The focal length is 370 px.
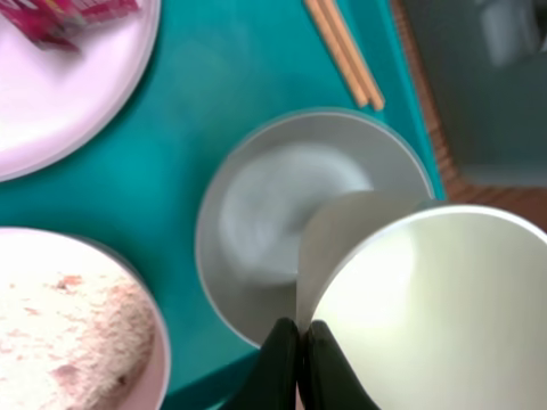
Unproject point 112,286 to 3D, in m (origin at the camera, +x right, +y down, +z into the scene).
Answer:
(-0.082, 0.042, 0.196)

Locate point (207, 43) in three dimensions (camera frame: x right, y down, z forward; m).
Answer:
(-0.034, -0.086, 0.199)

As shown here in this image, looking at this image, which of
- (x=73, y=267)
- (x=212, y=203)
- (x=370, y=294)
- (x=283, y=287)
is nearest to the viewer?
(x=370, y=294)

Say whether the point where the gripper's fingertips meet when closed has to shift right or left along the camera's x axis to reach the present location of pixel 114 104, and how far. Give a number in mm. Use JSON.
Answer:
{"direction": "left", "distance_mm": 80}

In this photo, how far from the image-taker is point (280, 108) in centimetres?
21.0

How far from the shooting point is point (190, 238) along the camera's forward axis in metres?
0.209

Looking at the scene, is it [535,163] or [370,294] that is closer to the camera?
[370,294]

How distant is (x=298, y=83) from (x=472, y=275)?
0.139 m

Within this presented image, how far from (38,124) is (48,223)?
0.049 metres

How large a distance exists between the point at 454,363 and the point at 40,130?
0.675 ft

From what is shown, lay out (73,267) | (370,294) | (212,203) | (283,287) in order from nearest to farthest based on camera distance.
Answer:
(370,294) → (212,203) → (73,267) → (283,287)

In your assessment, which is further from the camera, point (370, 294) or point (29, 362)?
point (29, 362)

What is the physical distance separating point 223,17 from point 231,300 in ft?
0.483

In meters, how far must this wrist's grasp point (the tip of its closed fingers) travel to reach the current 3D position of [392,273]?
0.065

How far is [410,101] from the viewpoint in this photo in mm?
210

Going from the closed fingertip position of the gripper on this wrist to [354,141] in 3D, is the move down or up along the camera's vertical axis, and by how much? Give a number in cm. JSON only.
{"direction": "up", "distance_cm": 6.7}

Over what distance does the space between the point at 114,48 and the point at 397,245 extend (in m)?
0.161

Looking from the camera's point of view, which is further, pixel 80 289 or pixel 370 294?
pixel 80 289

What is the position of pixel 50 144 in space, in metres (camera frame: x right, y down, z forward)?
(-0.105, -0.029, 0.183)

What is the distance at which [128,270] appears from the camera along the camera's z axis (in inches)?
6.50

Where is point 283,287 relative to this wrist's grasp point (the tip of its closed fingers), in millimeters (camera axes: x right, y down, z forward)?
(-1, 14, 122)

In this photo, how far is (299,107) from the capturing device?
0.212 metres

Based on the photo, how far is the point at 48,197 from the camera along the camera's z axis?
19.5 cm

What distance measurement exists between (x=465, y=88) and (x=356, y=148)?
74mm

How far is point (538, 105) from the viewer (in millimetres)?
165

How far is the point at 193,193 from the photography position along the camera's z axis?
0.206 m

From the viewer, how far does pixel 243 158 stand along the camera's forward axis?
18.5 cm
